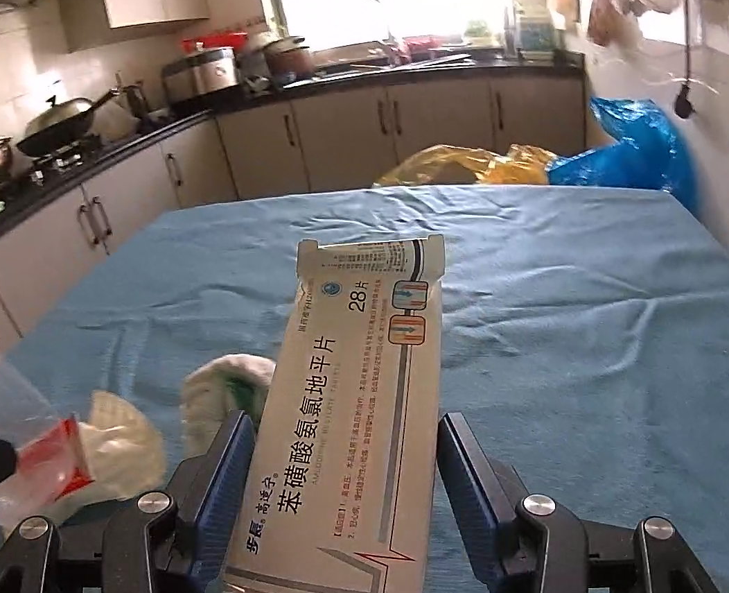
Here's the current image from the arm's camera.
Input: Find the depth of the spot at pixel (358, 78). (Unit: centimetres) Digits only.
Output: 139.8
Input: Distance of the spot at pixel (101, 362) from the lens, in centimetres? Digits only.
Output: 29.5
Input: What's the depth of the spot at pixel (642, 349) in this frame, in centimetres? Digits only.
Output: 22.9
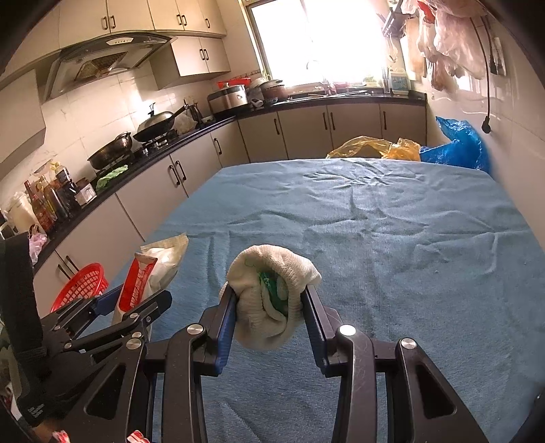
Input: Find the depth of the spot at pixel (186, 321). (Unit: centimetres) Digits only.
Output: 19.5
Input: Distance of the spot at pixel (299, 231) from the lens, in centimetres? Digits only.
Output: 26.8
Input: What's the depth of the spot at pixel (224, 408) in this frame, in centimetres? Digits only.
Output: 12.0
